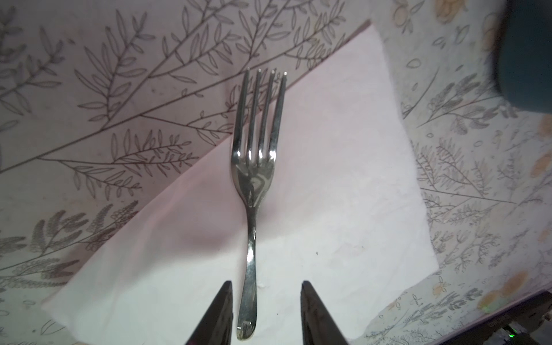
For a straight-on approach to the dark-looking fork near <254, 167>, shift the end effector 1 centimetre to the left and 5 centimetres up.
For a straight-on approach to the white paper napkin near <343, 209>, shift the end effector 5 centimetres to the right and 2 centimetres up.
The distance from the camera to the dark-looking fork near <254, 167> is 10 centimetres.
The along-axis distance from the fingertips to the white paper napkin near <343, 209> works out to 4 centimetres.
